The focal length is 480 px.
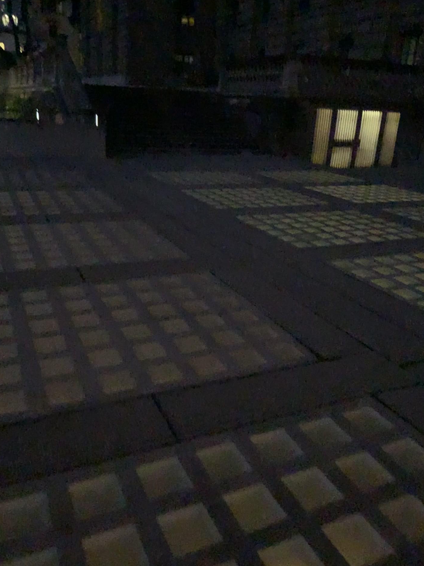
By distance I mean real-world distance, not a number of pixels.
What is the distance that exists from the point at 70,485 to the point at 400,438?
1505 millimetres

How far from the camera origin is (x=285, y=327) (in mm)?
3428

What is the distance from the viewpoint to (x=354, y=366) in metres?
2.94

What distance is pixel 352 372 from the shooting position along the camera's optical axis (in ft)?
9.38

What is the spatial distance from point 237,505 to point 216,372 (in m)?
0.99

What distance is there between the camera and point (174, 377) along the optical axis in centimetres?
271

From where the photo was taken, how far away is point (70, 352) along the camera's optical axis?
114 inches

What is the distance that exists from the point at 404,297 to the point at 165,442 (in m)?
2.75

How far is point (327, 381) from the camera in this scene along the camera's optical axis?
9.02 ft

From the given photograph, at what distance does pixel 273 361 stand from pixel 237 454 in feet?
2.98

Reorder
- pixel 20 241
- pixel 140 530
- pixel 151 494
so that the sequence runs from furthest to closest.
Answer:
pixel 20 241 → pixel 151 494 → pixel 140 530

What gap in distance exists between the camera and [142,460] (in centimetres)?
206

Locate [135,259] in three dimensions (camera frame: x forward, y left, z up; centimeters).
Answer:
(457, 72, 22)

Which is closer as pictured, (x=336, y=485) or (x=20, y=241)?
(x=336, y=485)

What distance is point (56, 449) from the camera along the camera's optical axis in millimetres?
2064

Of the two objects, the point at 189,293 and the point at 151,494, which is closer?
the point at 151,494

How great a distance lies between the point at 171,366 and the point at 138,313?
0.75 meters

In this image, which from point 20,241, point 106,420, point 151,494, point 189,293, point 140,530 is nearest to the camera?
point 140,530

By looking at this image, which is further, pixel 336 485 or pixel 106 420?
pixel 106 420

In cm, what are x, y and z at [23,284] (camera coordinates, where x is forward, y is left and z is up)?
(381, 150, -1)

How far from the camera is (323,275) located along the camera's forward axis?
458 cm

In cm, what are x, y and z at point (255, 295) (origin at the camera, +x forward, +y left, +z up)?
(395, -36, -11)

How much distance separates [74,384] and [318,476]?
1325 mm
